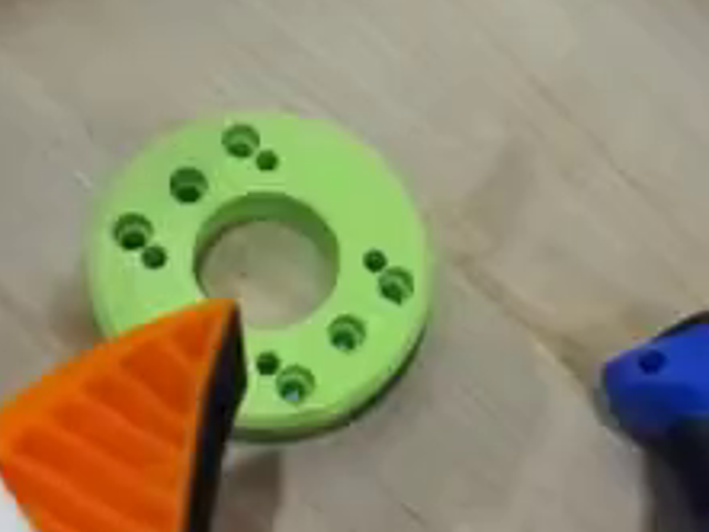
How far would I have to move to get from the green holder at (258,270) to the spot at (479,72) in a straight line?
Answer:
96 millimeters
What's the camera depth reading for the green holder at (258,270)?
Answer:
332 millimeters
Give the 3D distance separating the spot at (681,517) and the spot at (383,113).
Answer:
148 millimeters
